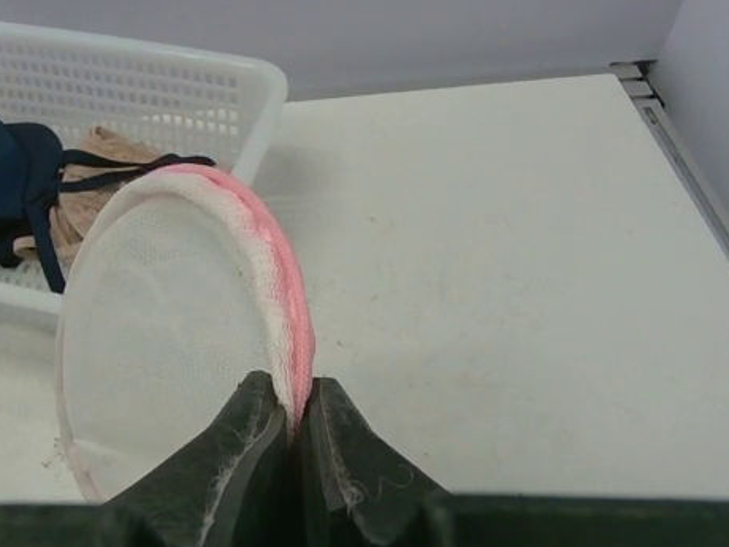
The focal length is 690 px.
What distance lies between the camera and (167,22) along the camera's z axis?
2.057ft

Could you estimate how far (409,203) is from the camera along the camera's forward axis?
1.976 feet

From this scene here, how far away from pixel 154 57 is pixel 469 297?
320 mm

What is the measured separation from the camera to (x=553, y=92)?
0.702 meters

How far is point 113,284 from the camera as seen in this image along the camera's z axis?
18.6cm

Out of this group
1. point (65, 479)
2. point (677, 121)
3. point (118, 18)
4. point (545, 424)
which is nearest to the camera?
point (65, 479)

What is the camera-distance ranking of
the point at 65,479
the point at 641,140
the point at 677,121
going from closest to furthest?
the point at 65,479
the point at 641,140
the point at 677,121

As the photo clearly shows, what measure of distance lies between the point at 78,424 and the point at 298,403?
0.113m

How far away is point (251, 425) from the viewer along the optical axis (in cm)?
10.8

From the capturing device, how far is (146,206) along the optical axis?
174mm

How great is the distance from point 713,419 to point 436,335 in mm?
194

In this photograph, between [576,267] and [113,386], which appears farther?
[576,267]

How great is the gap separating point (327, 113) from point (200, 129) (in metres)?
0.142

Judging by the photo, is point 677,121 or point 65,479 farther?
point 677,121

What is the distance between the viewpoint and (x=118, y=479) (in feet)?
0.642

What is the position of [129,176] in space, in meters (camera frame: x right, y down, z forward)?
(-0.188, -0.077, 0.538)

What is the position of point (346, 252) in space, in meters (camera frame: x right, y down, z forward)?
(-0.016, -0.016, 0.564)

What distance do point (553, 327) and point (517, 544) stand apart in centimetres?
51.1

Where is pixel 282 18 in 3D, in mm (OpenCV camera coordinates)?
(-77, -237, 643)

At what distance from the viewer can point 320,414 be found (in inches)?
4.47

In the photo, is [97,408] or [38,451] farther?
[38,451]

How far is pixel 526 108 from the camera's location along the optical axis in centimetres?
68.7

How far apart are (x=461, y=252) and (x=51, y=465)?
13.67 inches
